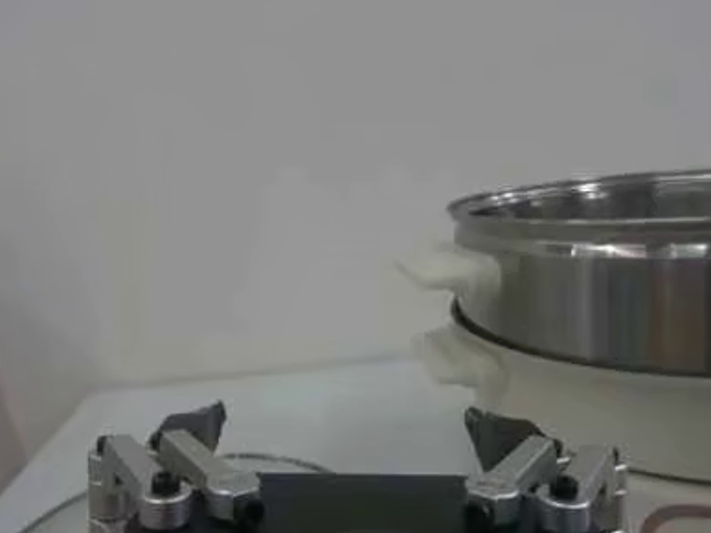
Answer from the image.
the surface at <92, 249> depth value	73.3 cm
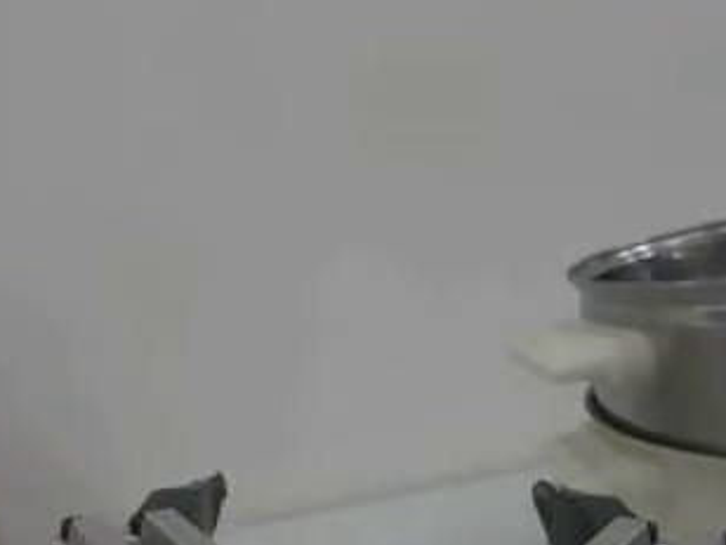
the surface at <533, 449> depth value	76.4 cm
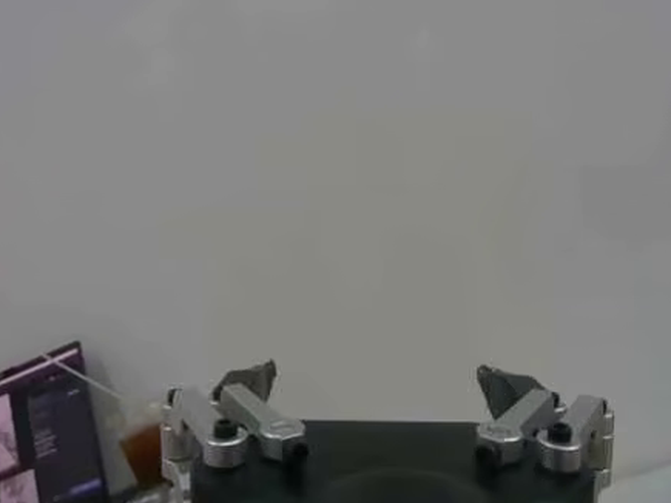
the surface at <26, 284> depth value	87.0 cm
